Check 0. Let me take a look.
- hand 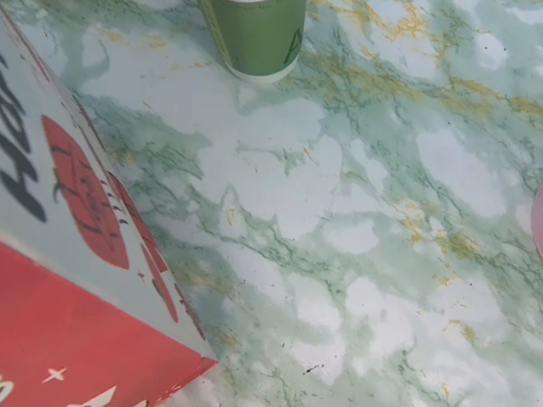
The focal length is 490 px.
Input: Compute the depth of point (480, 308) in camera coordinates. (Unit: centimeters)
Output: 33.3 cm
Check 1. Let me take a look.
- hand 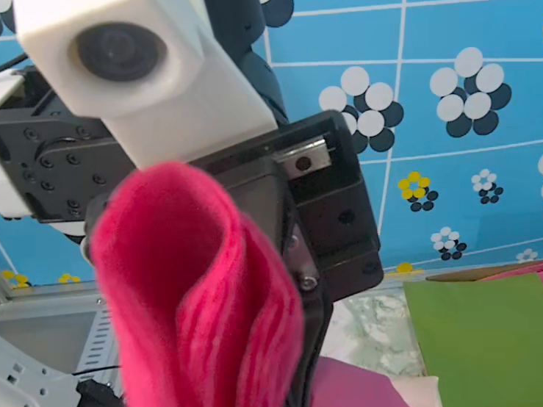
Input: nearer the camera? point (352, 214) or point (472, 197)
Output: point (352, 214)
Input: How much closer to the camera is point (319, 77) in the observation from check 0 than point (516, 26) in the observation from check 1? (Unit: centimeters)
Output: 18.1 cm
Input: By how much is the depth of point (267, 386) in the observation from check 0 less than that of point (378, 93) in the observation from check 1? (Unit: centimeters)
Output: 31.9 cm
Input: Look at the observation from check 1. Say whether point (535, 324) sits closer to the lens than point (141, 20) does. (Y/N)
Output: N
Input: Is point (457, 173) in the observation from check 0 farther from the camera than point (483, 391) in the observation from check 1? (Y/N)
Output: N
